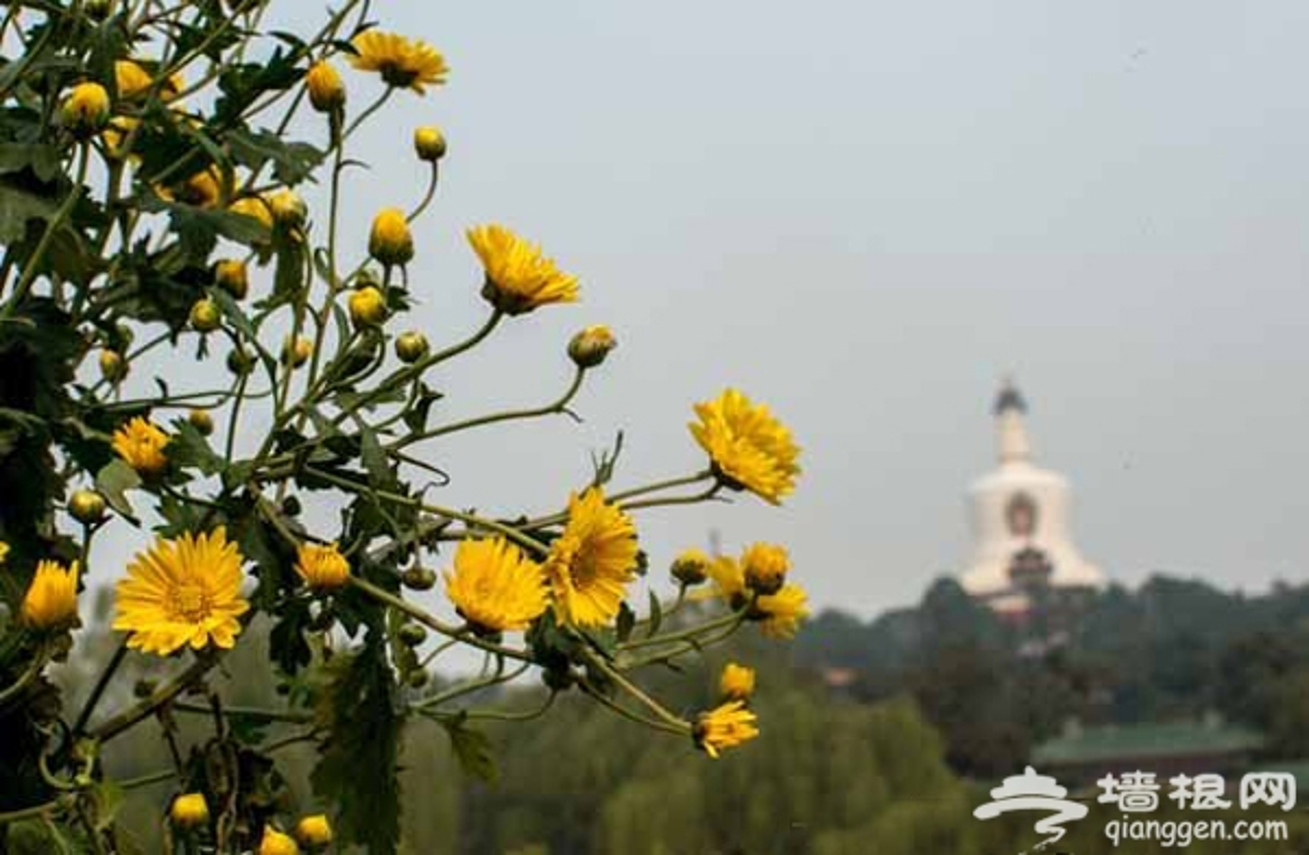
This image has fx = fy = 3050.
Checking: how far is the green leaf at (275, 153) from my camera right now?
114.8 cm
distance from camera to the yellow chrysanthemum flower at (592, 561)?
107.1 cm
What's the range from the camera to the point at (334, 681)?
108.6 cm
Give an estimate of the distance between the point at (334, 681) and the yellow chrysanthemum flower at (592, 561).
10.3 cm
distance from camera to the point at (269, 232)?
114.6 cm
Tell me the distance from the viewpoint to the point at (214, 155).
111.6 cm
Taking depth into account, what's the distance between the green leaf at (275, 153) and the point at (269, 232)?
3.0 cm
